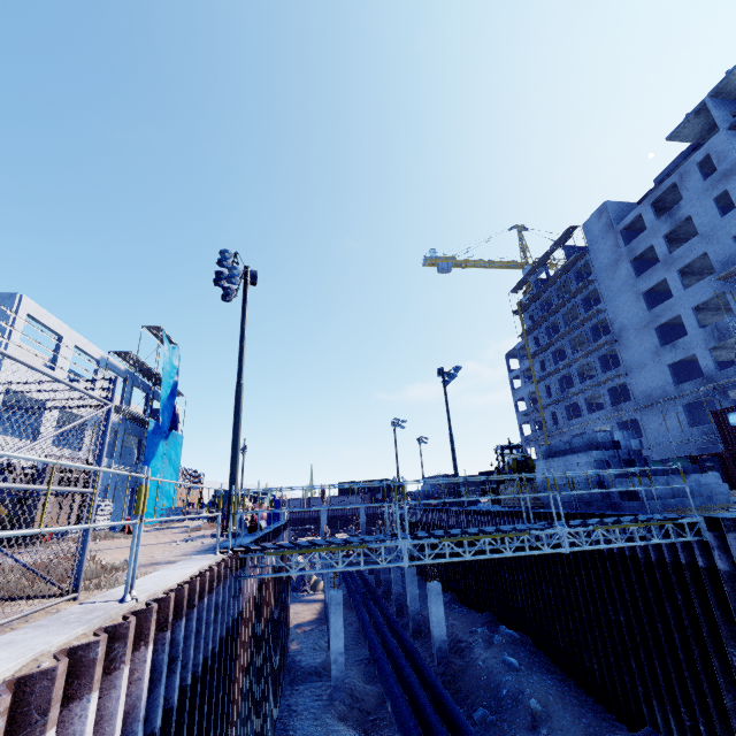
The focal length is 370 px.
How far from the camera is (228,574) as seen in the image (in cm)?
698

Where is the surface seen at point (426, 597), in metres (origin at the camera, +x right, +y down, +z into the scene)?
(4.69, 18.51, 29.69)

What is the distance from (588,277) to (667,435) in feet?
75.4

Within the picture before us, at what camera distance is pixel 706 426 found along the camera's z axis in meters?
32.2

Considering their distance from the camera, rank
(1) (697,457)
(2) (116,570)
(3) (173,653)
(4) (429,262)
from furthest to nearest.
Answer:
(4) (429,262)
(1) (697,457)
(2) (116,570)
(3) (173,653)

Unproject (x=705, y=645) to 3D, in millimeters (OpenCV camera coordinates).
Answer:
(8971, 7382, 9781)

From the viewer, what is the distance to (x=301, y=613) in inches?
1208

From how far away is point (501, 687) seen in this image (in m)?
14.7

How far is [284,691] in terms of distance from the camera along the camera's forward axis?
17594 millimetres

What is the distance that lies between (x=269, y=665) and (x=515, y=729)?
896 cm

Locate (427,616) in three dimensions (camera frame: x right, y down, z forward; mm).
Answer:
(3961, 16650, 24609)

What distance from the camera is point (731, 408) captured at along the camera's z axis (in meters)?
23.2

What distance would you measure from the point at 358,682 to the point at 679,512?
16.5 m

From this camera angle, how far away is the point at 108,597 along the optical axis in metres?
4.24

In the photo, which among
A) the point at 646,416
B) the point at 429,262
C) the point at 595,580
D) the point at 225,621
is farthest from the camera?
the point at 429,262

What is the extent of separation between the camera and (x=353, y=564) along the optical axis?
2764 centimetres

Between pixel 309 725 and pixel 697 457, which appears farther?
pixel 697 457

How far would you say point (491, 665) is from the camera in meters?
15.9

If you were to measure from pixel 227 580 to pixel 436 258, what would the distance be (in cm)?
7640

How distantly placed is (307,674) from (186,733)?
58.0 ft

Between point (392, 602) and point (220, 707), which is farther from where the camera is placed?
point (392, 602)

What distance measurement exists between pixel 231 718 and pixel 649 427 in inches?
1633

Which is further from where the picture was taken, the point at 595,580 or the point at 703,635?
the point at 595,580
